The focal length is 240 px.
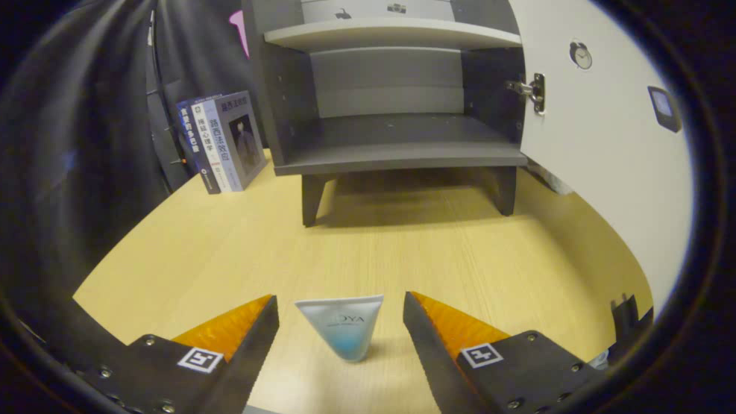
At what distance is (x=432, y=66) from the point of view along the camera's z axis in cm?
44.9

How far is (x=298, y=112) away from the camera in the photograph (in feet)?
1.187

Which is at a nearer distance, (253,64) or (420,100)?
(253,64)

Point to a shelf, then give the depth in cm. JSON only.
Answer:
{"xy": [392, 33], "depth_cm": 25.1}

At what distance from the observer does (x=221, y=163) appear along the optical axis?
47.7cm

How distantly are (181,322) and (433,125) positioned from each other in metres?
0.534

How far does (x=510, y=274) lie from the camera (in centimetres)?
27.1

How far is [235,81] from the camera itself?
573 mm

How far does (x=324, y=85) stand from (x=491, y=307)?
0.554 metres

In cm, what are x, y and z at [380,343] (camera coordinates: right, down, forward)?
(1.7, 15.7, 21.1)

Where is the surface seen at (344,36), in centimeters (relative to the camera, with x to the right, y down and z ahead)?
(-2.4, -27.3, 26.2)

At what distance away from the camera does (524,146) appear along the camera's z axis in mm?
275

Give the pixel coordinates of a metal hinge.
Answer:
[532, 90]

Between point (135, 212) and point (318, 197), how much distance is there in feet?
2.631

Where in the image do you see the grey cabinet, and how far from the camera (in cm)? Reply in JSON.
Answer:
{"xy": [394, 152], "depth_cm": 30.4}

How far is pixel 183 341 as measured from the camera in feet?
0.224

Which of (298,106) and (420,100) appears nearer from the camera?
(298,106)

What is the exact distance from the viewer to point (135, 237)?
375mm

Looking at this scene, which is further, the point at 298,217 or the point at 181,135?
the point at 181,135

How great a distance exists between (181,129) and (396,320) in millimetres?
887

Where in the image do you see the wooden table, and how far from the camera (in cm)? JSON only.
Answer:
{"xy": [396, 256], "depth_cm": 31.9}
